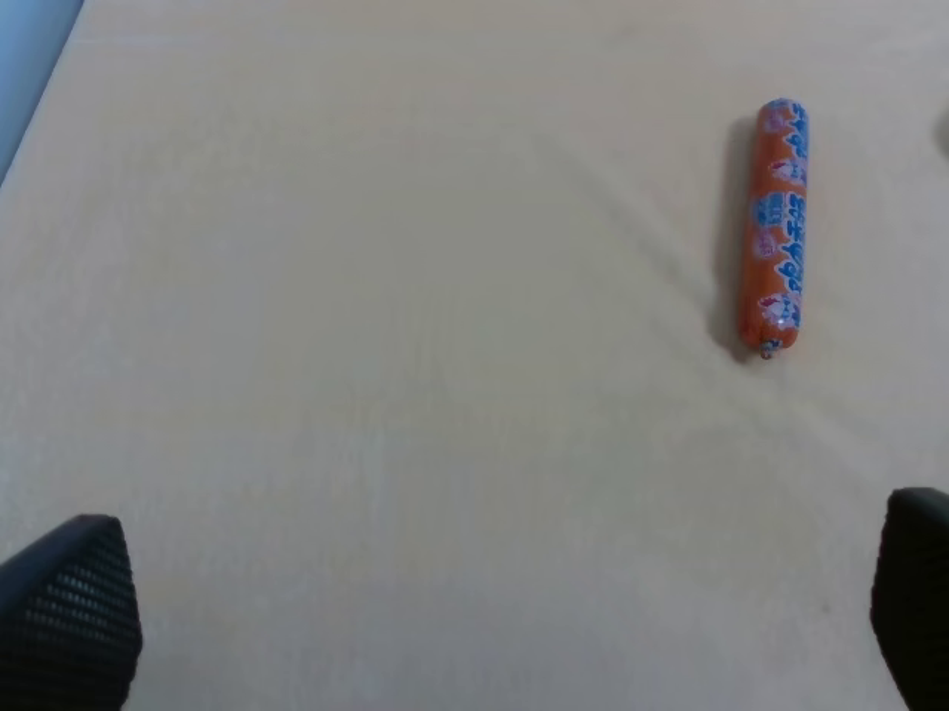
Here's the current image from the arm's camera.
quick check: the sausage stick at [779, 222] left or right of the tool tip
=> Right.
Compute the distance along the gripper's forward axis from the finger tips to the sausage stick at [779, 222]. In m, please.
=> 0.325 metres.
